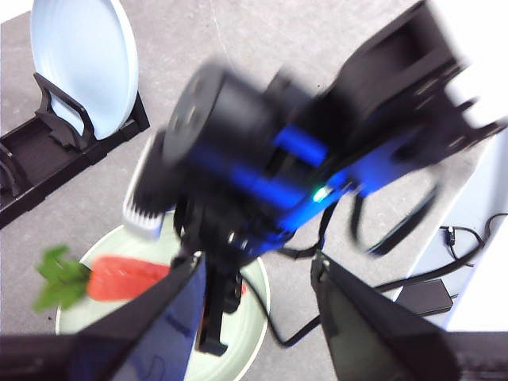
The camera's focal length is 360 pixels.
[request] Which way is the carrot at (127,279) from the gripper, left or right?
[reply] left
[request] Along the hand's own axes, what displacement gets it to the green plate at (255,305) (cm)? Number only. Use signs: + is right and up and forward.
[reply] -0.4, -16.4, 18.5
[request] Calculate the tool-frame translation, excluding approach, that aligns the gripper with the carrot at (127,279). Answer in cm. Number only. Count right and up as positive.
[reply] -13.2, -13.7
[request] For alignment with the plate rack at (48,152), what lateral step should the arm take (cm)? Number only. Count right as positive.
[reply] -27.8
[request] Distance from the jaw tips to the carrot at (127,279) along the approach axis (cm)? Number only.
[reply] 19.3
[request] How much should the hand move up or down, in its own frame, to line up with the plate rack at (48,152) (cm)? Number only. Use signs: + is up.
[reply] -4.7
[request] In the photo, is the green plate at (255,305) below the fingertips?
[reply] yes
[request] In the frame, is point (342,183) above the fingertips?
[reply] yes
